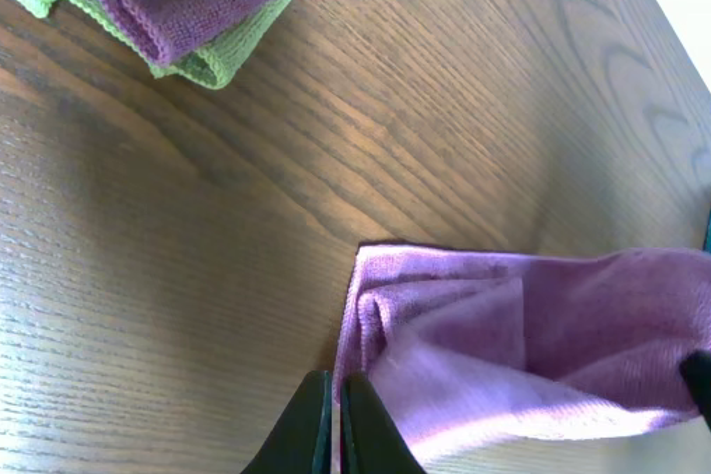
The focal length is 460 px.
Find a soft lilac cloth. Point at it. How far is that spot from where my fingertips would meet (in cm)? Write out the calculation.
Where the fingertips would meet: pixel (327, 392), depth: about 9.5 cm
Soft lilac cloth: pixel (511, 344), depth: about 30.3 cm
Forward = object depth - fingertip depth = 30.3 - 9.5 = 20.8 cm
Right of the fingertips: about 12.1 cm
Down from the fingertips: about 4.2 cm
Total distance = sqrt(forward^2 + right^2 + down^2) = sqrt(20.8^2 + 12.1^2 + 4.2^2) = 24.4 cm
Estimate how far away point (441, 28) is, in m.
0.283
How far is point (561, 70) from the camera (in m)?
0.363
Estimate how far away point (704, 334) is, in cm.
21.2
